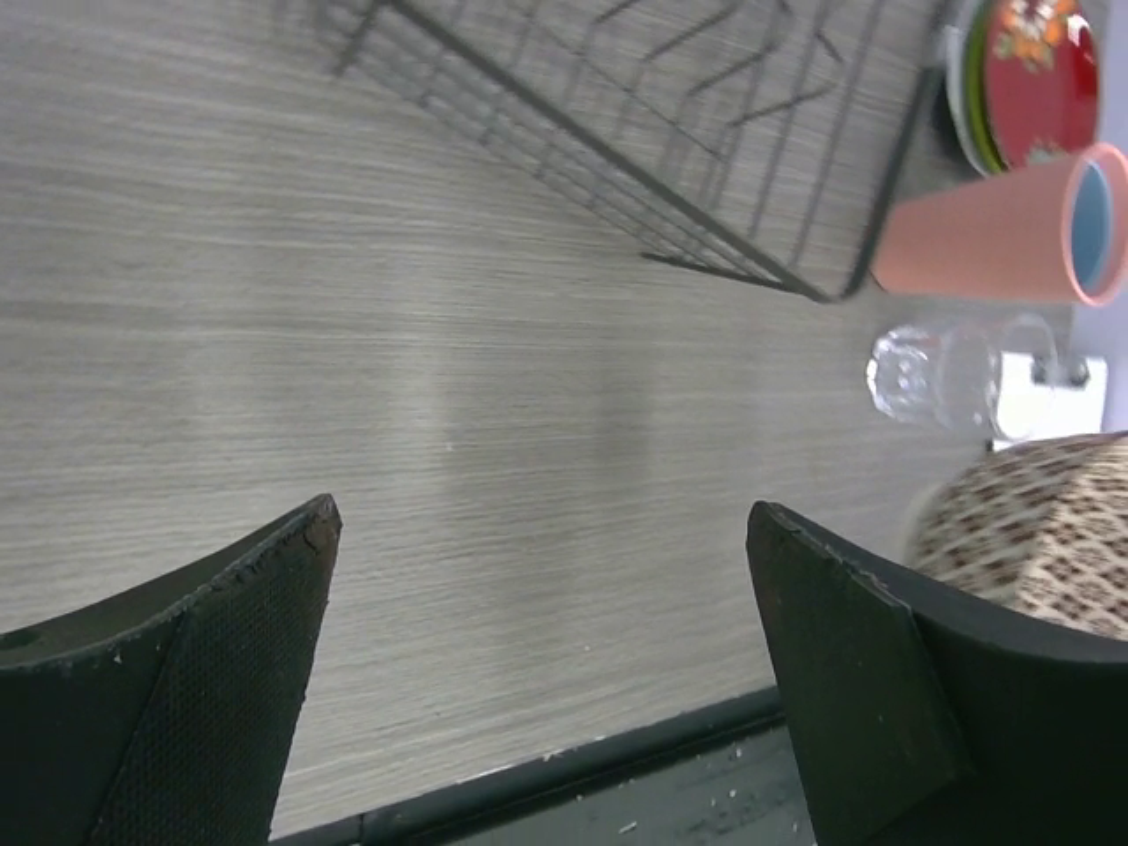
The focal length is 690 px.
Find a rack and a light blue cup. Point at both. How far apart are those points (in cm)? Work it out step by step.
Rack: pixel (734, 131), depth: about 40.0 cm
Light blue cup: pixel (1090, 237), depth: about 41.1 cm
Offset in the image plane: about 22.5 cm
Depth offset = 41.1 - 40.0 = 1.1 cm
Total distance = sqrt(offset in the image plane^2 + depth offset^2) = sqrt(22.5^2 + 1.1^2) = 22.5 cm
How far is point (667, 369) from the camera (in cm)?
39.3
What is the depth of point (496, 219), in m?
0.328
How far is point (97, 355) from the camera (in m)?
0.251
